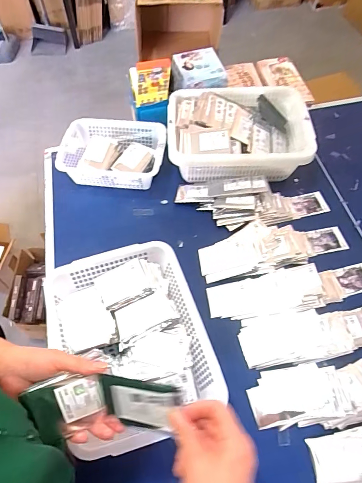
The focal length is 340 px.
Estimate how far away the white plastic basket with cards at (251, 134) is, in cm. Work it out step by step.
Edge pixels: (166, 137), (316, 134)
Actual size ~ 39.6 cm
Apparent size = sqrt((316 - 166)**2 + (137 - 134)**2) = 150 px
Depth = focal length * actual size / apparent size = 340 * 39.6 / 150 = 89.8 cm
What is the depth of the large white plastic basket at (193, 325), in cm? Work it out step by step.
Edge pixels: (104, 251), (151, 445)
Actual size ~ 38.0 cm
Apparent size = sqrt((151 - 104)**2 + (445 - 251)**2) = 200 px
Depth = focal length * actual size / apparent size = 340 * 38.0 / 200 = 64.6 cm
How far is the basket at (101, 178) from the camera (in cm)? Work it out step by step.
Edge pixels: (57, 148), (163, 157)
Actual size ~ 28.5 cm
Apparent size = sqrt((163 - 57)**2 + (157 - 148)**2) = 106 px
Depth = focal length * actual size / apparent size = 340 * 28.5 / 106 = 91.4 cm
